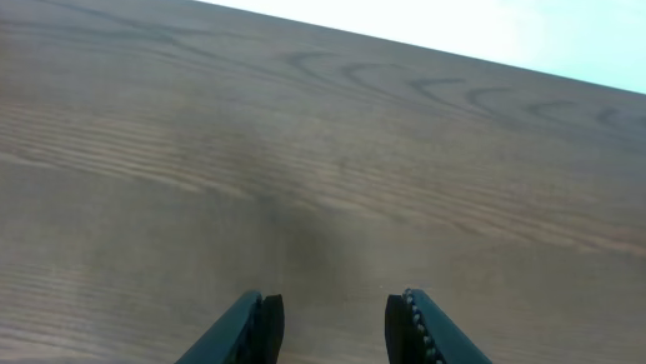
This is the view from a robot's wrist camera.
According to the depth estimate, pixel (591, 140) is 24.5 inches from the camera.
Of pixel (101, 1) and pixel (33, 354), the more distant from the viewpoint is pixel (101, 1).
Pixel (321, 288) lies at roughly 16.8 inches from the camera.
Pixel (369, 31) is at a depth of 26.3 inches.
